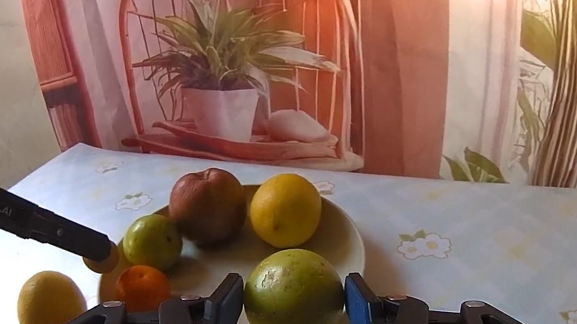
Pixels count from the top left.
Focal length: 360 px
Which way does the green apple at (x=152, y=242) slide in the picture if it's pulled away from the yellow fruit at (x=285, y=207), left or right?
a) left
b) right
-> a
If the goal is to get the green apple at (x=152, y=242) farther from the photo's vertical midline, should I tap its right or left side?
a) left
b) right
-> b
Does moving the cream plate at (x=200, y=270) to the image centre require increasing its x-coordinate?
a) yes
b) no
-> a
